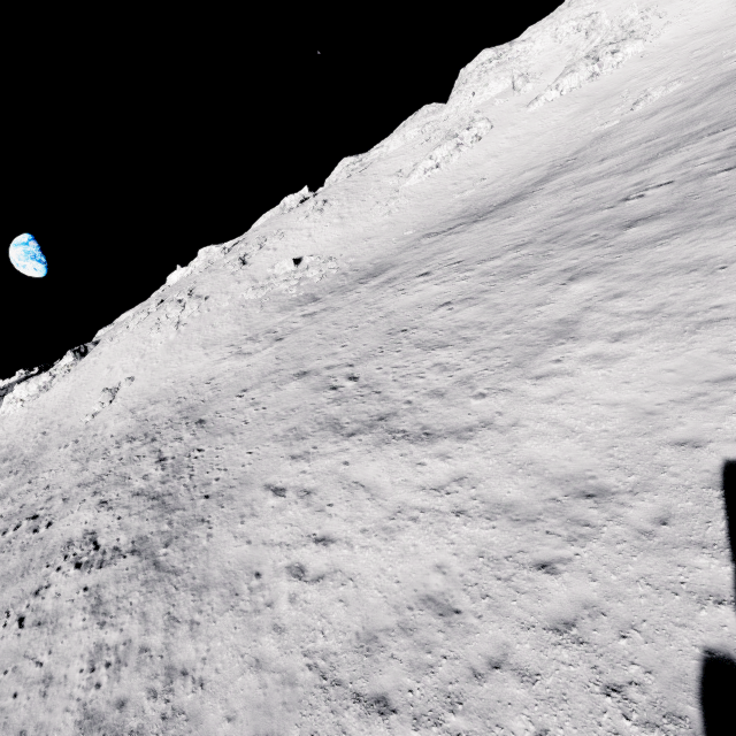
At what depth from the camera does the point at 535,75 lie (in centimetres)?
4550

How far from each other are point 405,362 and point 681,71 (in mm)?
38470

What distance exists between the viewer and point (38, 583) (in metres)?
14.5

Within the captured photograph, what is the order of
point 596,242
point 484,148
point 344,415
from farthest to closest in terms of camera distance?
point 484,148 > point 596,242 > point 344,415

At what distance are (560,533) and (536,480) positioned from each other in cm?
148

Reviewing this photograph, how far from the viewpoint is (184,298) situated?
4375cm

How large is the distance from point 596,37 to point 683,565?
58.4m

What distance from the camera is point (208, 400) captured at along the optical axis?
2325 centimetres

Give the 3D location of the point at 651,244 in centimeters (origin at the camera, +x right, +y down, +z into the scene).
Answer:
(1072, -467, 1391)

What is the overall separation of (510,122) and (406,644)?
51.3 m

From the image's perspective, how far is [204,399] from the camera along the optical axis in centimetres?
2389

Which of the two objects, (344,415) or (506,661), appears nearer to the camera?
(506,661)

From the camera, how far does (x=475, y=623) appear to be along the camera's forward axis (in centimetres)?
724

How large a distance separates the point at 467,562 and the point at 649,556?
3439 mm

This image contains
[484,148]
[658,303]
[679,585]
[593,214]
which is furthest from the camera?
[484,148]

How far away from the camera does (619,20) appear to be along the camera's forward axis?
41219mm

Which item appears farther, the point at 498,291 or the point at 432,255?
the point at 432,255

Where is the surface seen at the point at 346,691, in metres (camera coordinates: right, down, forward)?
(-0.42, 6.43, 7.31)

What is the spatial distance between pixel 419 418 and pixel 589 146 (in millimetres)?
30865

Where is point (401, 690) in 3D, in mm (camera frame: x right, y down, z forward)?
(637, 6054, 6906)

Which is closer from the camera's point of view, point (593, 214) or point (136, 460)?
point (593, 214)

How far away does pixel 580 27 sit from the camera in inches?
1828

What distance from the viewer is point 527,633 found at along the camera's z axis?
265 inches
